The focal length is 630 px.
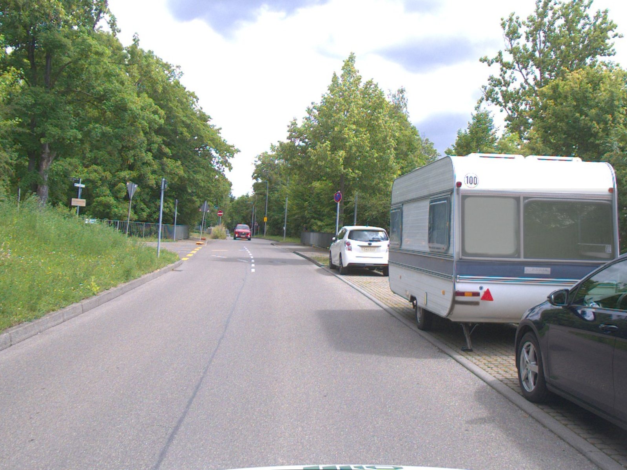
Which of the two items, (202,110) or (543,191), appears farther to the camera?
(202,110)

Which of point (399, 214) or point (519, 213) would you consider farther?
point (399, 214)

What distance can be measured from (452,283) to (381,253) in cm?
1331

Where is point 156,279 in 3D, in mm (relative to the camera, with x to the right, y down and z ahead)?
(-4507, 1209, 18188)

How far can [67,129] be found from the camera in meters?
25.6

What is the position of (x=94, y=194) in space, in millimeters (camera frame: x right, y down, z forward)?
(-13921, -2459, 40402)

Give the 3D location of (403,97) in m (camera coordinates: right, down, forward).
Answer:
(7.40, -10.73, 51.68)

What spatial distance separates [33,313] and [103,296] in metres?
3.04

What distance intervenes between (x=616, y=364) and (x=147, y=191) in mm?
42920

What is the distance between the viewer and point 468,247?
7.82 meters

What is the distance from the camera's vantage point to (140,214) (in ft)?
143

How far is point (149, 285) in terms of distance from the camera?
16331 millimetres

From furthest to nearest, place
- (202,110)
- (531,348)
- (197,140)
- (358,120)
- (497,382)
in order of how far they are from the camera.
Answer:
(197,140) > (202,110) > (358,120) > (497,382) > (531,348)

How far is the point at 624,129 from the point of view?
14450 millimetres

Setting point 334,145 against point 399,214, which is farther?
point 334,145

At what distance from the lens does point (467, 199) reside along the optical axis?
7.91 metres

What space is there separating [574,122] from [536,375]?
10.9m

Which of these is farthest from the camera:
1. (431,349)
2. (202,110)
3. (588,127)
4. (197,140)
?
(197,140)

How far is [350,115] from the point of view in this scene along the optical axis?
2672cm

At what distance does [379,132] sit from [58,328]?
20.2m

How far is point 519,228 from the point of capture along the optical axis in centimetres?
795

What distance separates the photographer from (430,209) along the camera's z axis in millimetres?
9317

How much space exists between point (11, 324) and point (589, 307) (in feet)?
22.7
